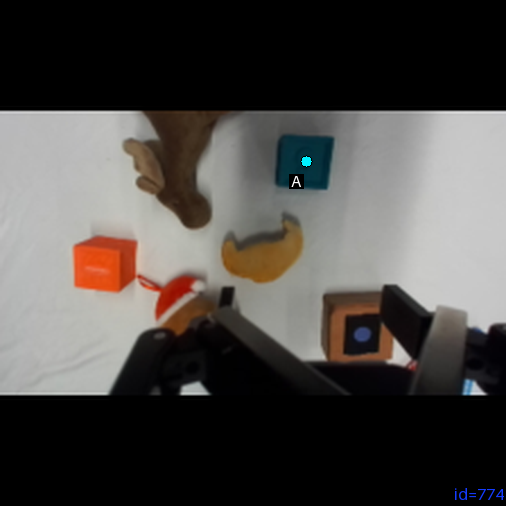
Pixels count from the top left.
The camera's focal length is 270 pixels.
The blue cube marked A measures 60 millimeters across.
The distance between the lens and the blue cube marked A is 304 millimeters.
